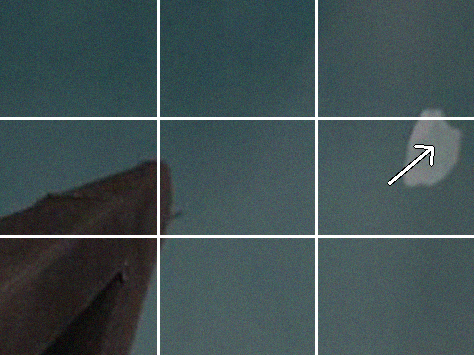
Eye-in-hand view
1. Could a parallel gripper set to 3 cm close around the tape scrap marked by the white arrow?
Yes
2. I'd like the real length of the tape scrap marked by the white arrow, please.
1.8 cm
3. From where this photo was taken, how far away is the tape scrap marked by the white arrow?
23.9 cm
